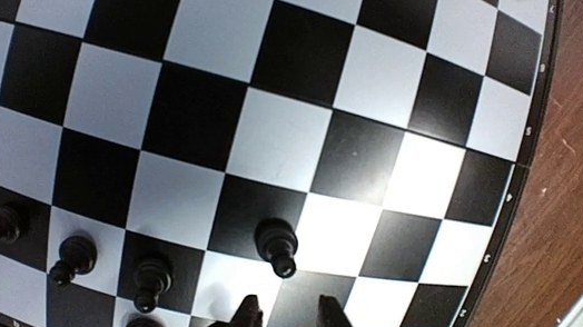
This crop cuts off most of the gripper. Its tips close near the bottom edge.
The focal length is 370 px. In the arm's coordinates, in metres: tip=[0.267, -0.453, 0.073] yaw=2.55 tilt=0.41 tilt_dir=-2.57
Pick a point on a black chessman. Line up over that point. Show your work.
Black chessman: at (78, 250)
Where the gripper would land: (278, 272)
Error right in the image ≈ -0.074 m
Error up in the image ≈ 0.002 m
Image right, in the arm's axes = (cos(yaw), sin(yaw)) = (cos(2.55), sin(2.55)) = (-0.830, 0.558)
Image up, in the arm's axes = (-sin(yaw), cos(yaw)) = (-0.558, -0.830)
Move = error right × image right + error up × image up = -0.074 × (-0.830, 0.558) + 0.002 × (-0.558, -0.830) = (0.060, -0.043) m
Goal = tip + move = (0.267, -0.453) + (0.060, -0.043) = (0.327, -0.496) m
Length of the move = √(0.060² + (-0.043)²) = 0.074 m
Lined up already (within 0.02 m)? 0.074 ≥ 0.02, so no
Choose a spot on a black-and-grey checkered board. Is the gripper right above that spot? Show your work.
Black-and-grey checkered board: at (181, 62)
Where the gripper would land: (278, 272)
Error right in the image ≈ -0.032 m
Error up in the image ≈ 0.070 m
Image right, in the arm's axes = (cos(yaw), sin(yaw)) = (cos(2.55), sin(2.55)) = (-0.830, 0.558)
Image up, in the arm's axes = (-sin(yaw), cos(yaw)) = (-0.558, -0.830)
Move = error right × image right + error up × image up = -0.032 × (-0.830, 0.558) + 0.070 × (-0.558, -0.830) = (-0.013, -0.076) m
Goal = tip + move = (0.267, -0.453) + (-0.013, -0.076) = (0.254, -0.529) m
Length of the move = √((-0.013)² + (-0.076)²) = 0.077 m
Lined up (within 0.02 m)? 0.077 ≥ 0.02, so no
